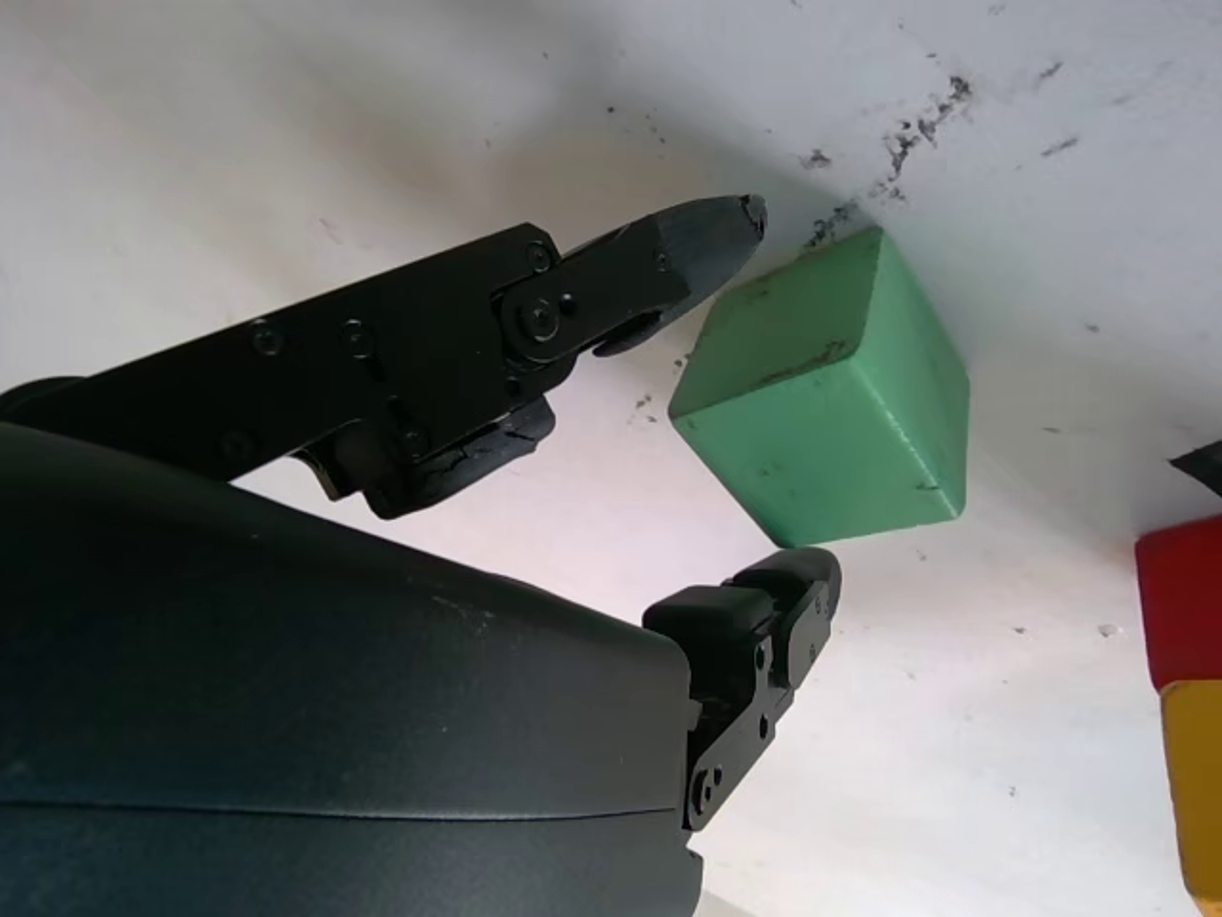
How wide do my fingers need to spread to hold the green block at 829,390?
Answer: 6.7 centimeters
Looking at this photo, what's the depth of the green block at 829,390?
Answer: 14.6 centimeters
